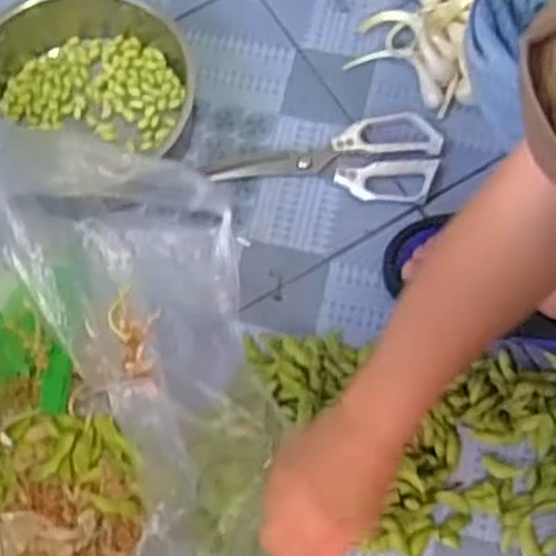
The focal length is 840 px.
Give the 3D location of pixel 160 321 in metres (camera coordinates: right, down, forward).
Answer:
(-0.096, 0.035, 0.675)

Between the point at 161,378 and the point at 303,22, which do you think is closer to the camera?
the point at 161,378

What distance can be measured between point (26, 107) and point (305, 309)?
0.337 m

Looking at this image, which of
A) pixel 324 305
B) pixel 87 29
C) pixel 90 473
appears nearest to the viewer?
pixel 90 473

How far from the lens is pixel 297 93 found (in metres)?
0.818

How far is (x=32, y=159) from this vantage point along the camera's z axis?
63.1 cm

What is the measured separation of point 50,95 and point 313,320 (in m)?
0.338

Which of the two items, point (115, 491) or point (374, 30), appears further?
point (374, 30)

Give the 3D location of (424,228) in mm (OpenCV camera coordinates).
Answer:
(128, -43, 734)

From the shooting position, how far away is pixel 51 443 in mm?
690

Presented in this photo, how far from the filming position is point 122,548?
63.8 centimetres

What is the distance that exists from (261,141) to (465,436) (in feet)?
1.081

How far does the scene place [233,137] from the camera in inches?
31.65

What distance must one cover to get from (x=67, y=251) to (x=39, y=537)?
23.0cm

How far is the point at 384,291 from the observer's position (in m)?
0.752

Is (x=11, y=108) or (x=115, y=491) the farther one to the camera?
(x=11, y=108)

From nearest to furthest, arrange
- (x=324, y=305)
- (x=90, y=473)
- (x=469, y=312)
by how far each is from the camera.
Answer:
1. (x=469, y=312)
2. (x=90, y=473)
3. (x=324, y=305)

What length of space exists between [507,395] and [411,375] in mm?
226

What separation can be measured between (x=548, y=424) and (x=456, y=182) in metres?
0.234

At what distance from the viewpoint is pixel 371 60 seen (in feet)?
2.714

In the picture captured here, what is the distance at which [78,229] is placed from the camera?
2.301ft

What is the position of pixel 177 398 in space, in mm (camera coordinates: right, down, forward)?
(-81, 97, 668)

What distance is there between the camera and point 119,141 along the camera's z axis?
0.796m
